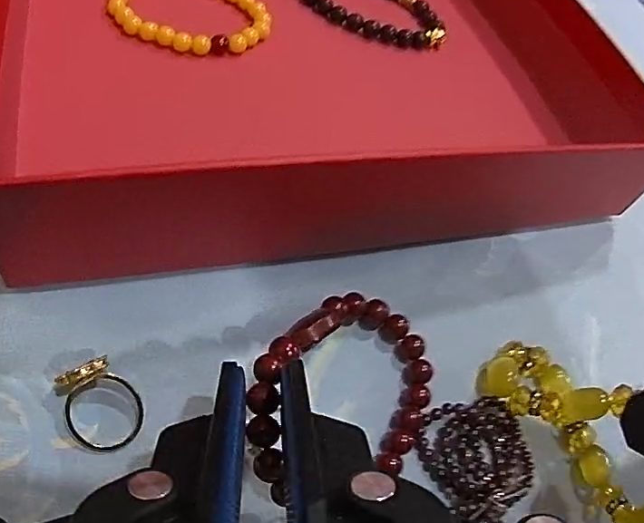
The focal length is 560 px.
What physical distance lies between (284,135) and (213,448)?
0.13 m

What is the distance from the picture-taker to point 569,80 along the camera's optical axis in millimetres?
236

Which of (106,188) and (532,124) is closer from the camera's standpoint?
(106,188)

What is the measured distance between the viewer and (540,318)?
18.9 centimetres

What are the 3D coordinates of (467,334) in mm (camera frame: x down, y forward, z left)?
(24, 176, -47)

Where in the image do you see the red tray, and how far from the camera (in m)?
(316, 211), 0.143 m

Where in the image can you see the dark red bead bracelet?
[406, 370]

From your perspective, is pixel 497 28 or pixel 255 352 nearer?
pixel 255 352

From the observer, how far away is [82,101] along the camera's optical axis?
0.17 metres

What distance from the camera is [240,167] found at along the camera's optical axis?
0.12m

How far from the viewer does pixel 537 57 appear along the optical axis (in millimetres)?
252

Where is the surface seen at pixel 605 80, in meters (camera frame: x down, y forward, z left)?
(-0.078, 0.218, -0.129)

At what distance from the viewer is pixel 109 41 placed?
192 millimetres

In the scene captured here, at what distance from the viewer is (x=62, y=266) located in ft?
0.44

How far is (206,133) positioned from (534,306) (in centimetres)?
13.0

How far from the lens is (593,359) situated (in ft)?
0.61

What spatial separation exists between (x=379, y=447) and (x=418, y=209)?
6.8cm

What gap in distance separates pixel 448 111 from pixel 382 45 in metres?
0.04

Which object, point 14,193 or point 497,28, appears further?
point 497,28
